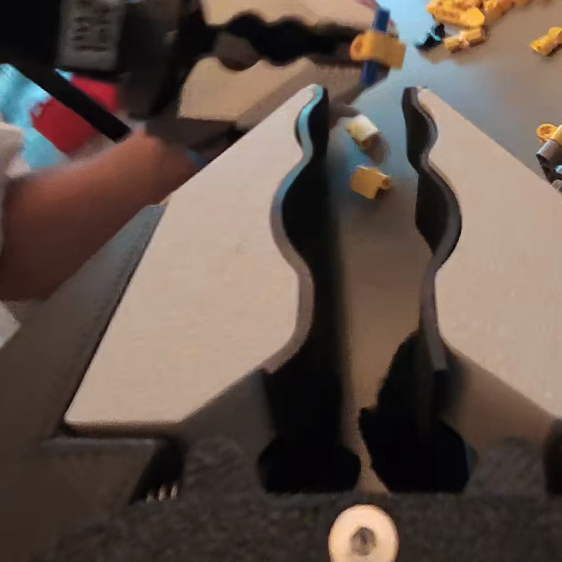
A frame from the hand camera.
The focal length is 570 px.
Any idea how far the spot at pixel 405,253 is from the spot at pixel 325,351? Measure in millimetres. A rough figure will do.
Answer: 56
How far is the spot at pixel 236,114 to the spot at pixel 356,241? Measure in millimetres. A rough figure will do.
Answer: 108
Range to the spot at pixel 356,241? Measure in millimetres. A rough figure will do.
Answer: 291
